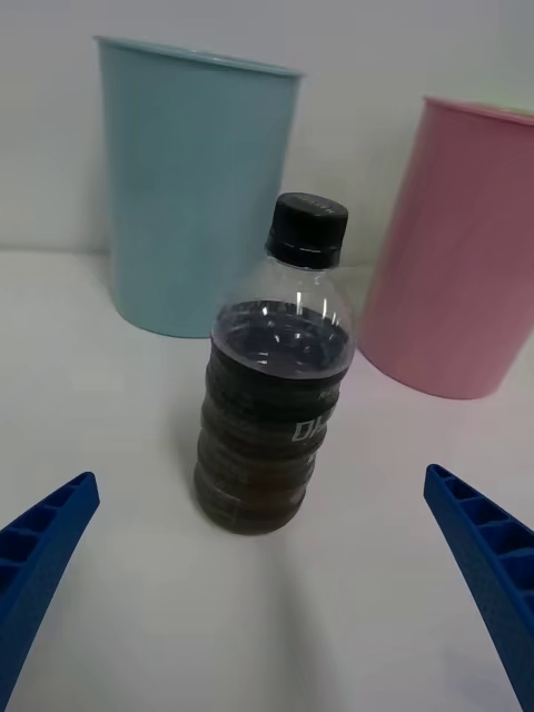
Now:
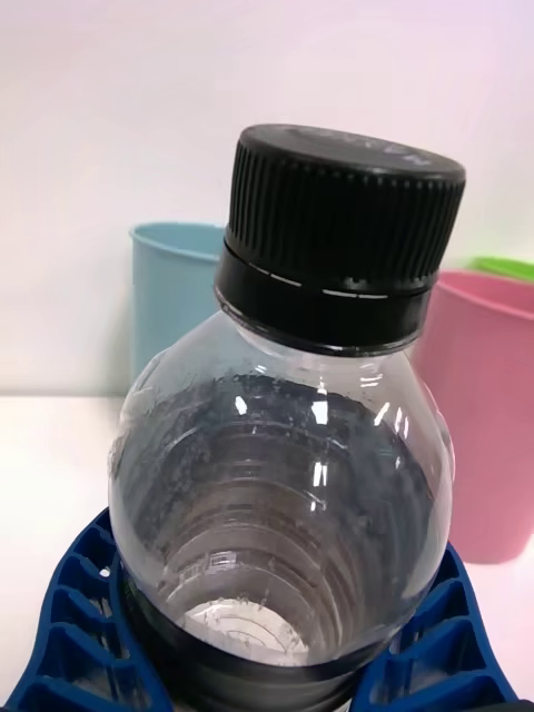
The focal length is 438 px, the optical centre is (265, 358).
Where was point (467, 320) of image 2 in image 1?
[456, 134]
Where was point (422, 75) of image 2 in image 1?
out of view
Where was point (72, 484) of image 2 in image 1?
[55, 325]
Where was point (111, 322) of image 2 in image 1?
[87, 171]
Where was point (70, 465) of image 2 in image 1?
[53, 310]
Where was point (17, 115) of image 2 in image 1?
out of view
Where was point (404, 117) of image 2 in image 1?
out of view
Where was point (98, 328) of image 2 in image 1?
[73, 178]
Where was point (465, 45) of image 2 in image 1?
out of view
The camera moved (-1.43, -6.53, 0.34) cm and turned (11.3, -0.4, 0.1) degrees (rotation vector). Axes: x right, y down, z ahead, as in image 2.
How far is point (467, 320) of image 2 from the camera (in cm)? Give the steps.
Match in image 1: (456, 134)
Lens distortion: small
With the camera's turn undone = (456, 134) rotated by (-11.3, 0.4, -0.1) degrees = (445, 233)
Disparity in y = 233 − 320 = -87 px
Pixels from centre = 233 − 358 = -125 px
Depth = (focal length × move down − pixels from centre × move ahead) ÷ disparity = (438 × (-6.53) − (-125) × 0.34) ÷ (-87) = (-2860.14 − (-42.5)) ÷ (-87) = -2817.64 ÷ (-87) = 32.4 cm
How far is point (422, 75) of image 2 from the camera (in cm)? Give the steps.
Match in image 1: out of view, so can't triangulate
Depth ≈ 46.3 cm
